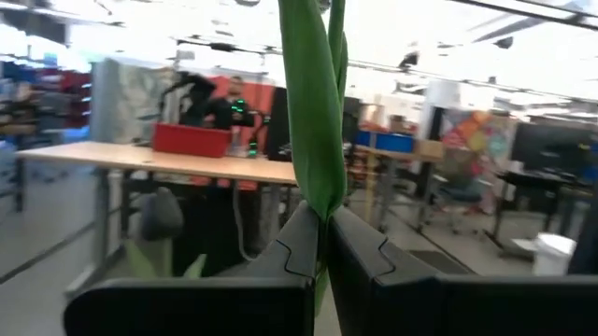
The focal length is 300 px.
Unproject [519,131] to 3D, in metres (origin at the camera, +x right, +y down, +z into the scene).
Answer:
(2.496, -0.381, 3.388)

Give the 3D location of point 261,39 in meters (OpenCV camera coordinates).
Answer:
(-0.447, -1.551, 3.753)

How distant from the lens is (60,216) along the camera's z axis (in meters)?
3.321

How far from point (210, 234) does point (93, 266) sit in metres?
0.817

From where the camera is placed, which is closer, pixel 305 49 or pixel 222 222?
pixel 305 49

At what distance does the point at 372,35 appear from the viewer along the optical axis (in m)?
4.212

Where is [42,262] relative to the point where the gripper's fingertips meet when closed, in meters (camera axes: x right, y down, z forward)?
(-1.987, 0.742, 2.224)

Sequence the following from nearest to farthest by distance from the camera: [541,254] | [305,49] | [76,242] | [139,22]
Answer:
[305,49] < [541,254] < [76,242] < [139,22]

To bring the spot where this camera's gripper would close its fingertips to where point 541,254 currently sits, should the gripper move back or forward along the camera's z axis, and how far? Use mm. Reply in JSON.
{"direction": "forward", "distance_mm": 2015}

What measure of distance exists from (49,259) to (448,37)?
512.3cm

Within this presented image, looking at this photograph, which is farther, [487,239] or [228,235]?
[487,239]

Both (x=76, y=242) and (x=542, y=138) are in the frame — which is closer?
(x=76, y=242)

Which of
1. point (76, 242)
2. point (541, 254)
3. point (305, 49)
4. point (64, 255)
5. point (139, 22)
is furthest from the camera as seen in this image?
point (139, 22)

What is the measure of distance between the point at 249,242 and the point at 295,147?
251.3 cm

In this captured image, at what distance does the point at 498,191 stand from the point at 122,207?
13.750ft

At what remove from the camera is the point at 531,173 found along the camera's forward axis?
330.2 cm

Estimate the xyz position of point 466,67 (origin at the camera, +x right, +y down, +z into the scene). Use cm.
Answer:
(252.1, -144.9, 448.9)

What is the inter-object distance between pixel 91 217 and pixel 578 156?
519.2 cm

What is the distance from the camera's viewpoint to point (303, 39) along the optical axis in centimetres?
8.2

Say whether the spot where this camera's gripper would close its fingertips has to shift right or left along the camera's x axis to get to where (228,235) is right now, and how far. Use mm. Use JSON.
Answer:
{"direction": "left", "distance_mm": 520}

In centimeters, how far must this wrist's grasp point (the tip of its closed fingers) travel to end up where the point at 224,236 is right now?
223.1

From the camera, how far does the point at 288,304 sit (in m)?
0.034

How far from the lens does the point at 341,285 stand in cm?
8.2

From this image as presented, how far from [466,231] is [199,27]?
170.71 inches

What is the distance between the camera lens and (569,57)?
406.0cm

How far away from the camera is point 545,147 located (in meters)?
3.216

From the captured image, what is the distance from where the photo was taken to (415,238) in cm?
362.1
